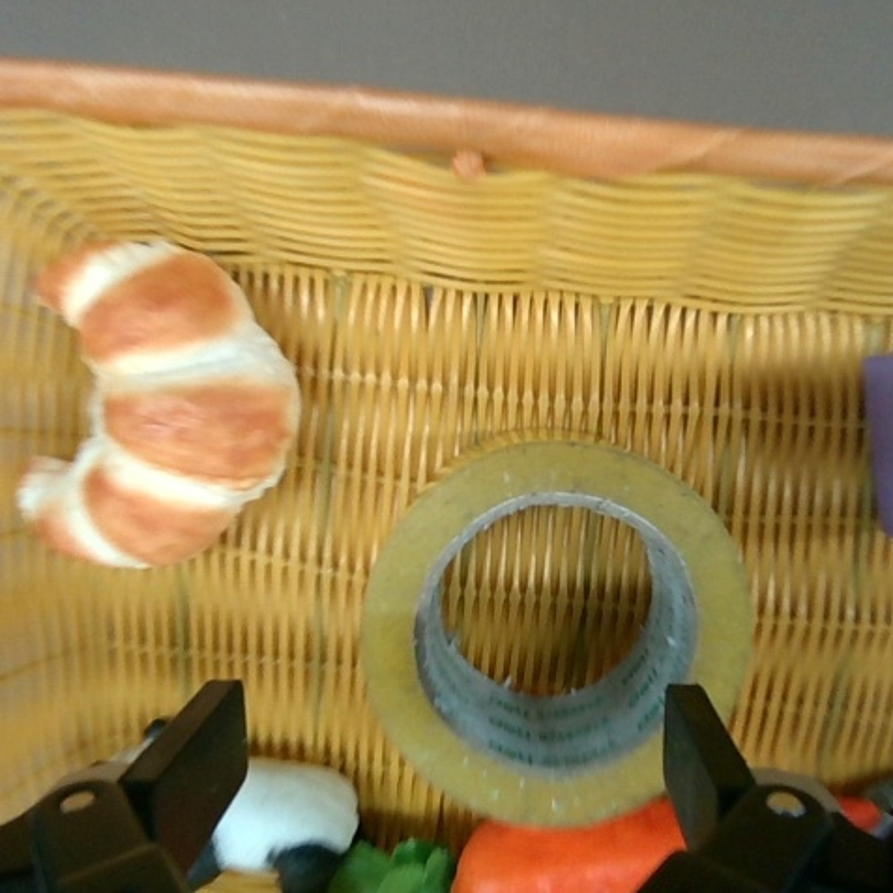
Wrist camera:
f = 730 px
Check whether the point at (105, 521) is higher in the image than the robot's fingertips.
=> Yes.
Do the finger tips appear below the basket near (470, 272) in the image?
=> Yes.
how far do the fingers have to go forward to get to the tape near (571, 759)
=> Close to 0.050 m.
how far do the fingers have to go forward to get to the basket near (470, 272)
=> Close to 0.076 m.
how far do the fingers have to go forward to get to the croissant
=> Close to 0.041 m.
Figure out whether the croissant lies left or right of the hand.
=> Pretty sure it's left.
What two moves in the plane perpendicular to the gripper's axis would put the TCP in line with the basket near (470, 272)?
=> Move 0.001 m right and 0.114 m up.
